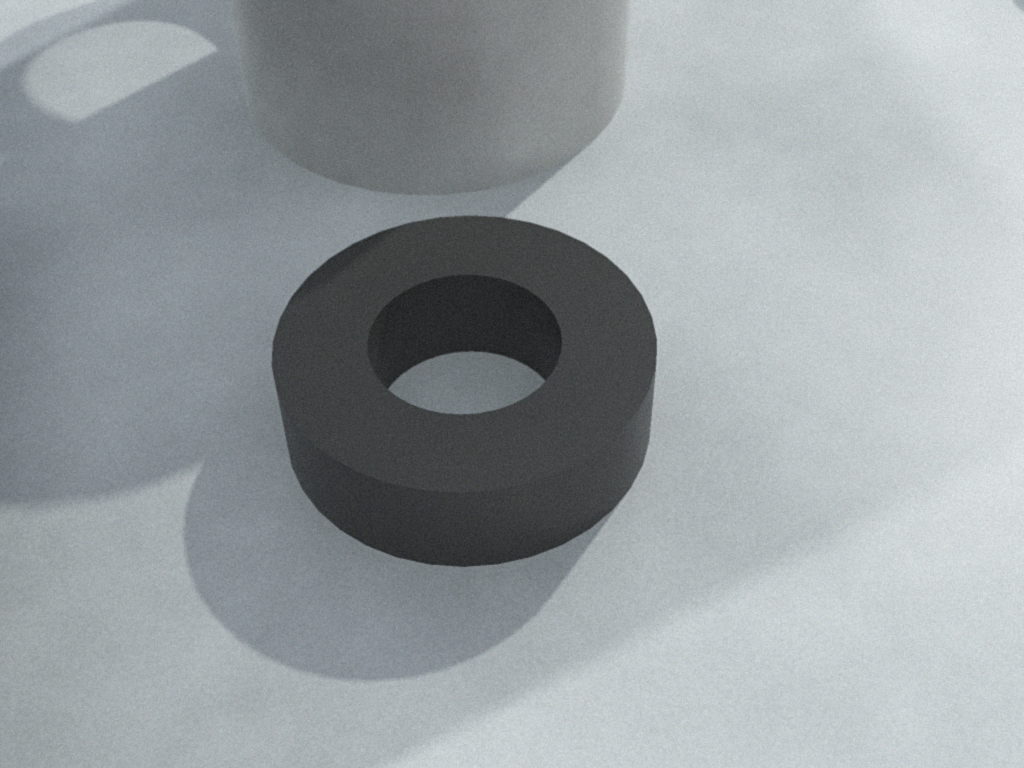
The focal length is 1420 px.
camera distance: the surface at (492,97) less than the surface at (366,617)? -> no
Report the point-to-point distance between the surface at (366,617) and the surface at (537,214). -> roughly 3.9 inches
Find the depth of the surface at (537,214). -> roughly 11.2 inches
the surface at (403,498) or the surface at (966,232) nearer to camera -> the surface at (403,498)
Work out how far the surface at (492,97) is from the surface at (310,41). -> roughly 1.4 inches
Along the viewing direction, how far away is the surface at (310,41)? -> roughly 10.5 inches
Estimate the camera's range to the surface at (537,261). -> roughly 9.7 inches
